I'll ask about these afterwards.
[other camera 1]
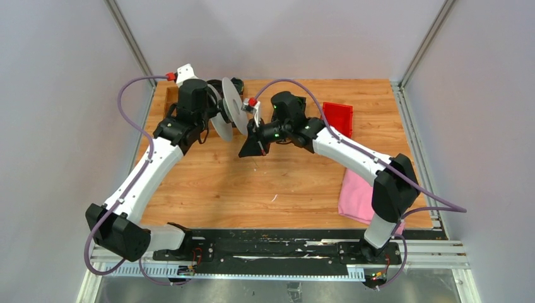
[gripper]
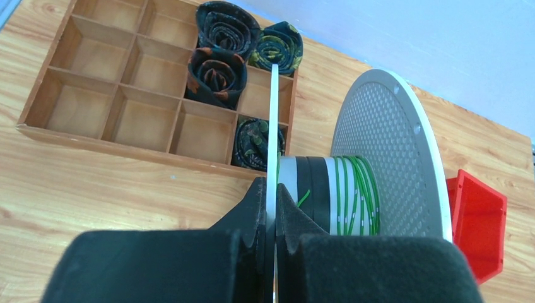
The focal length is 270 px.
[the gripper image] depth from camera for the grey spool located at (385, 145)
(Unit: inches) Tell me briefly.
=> Depth: 5.7 inches.
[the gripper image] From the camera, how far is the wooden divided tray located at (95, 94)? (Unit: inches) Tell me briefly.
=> Roughly 15.5 inches.
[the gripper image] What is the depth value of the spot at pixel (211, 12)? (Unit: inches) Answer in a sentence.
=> The spot at pixel (211, 12) sits about 17.0 inches away.
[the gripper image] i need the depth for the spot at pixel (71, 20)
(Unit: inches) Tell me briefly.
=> Close to 14.8 inches.
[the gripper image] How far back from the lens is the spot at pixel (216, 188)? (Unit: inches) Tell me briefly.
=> 16.6 inches, roughly.
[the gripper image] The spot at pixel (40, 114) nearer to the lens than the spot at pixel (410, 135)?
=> no
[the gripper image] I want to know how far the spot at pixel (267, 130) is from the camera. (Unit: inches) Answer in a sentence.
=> That's 15.6 inches.
